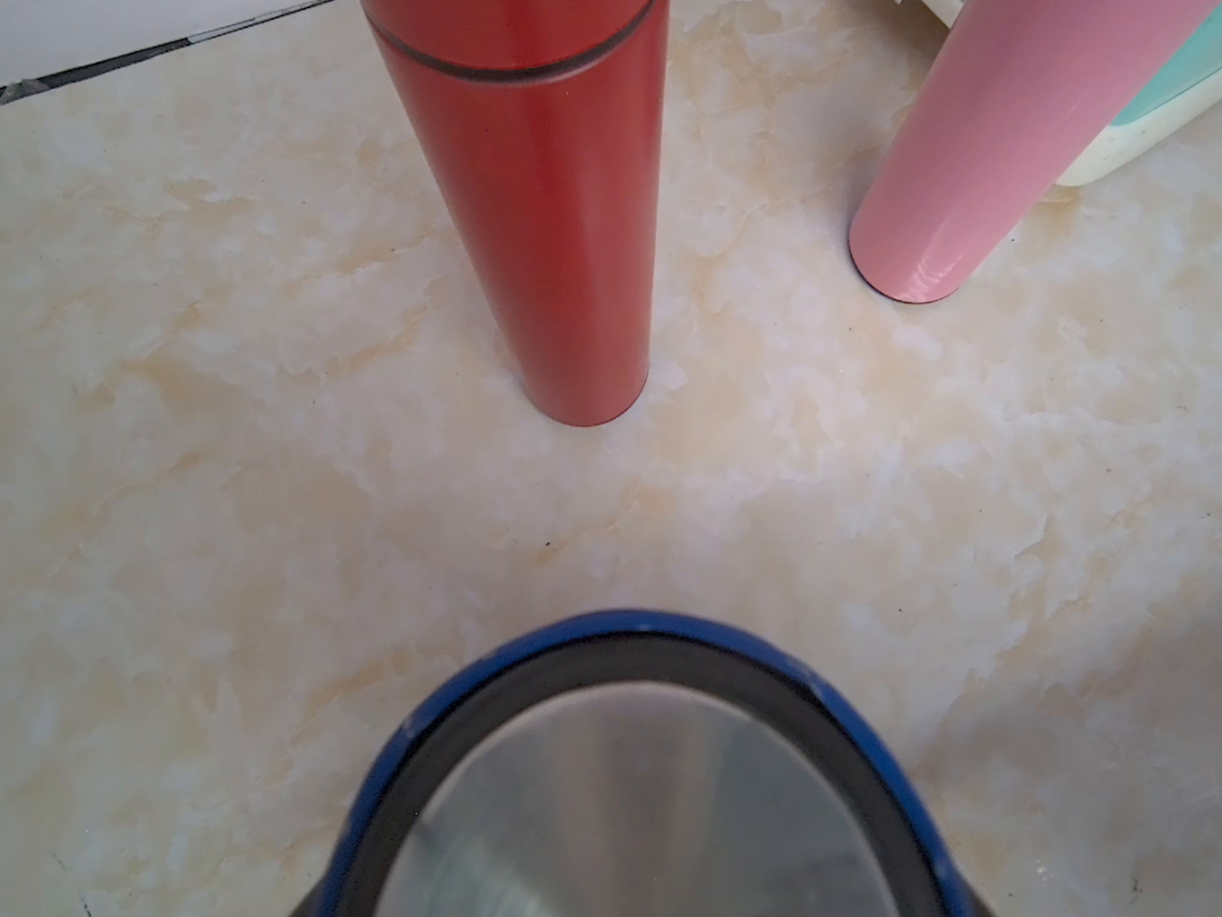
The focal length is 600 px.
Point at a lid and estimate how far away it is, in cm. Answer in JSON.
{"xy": [479, 17], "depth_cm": 9.9}
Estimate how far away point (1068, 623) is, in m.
0.270
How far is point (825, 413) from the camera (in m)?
0.292
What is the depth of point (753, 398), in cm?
29.4
